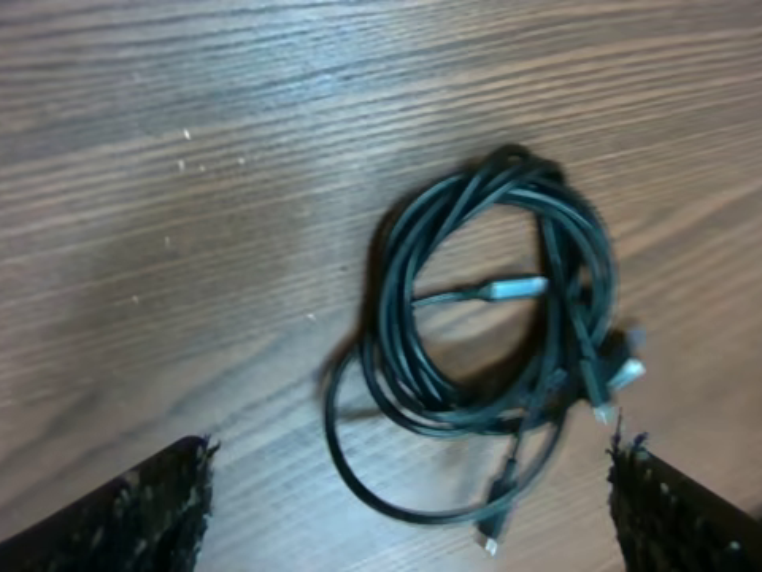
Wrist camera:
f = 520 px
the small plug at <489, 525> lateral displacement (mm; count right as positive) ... 36
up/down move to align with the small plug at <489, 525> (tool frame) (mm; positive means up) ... -149
